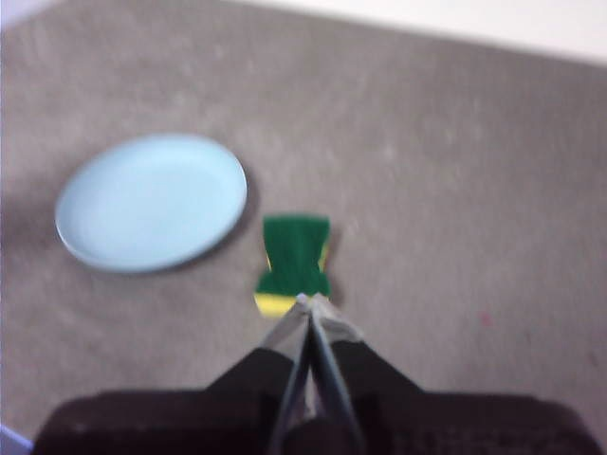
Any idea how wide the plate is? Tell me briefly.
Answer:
About 7.7 inches across.
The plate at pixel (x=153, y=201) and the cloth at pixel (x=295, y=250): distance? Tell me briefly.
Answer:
~7.4 inches
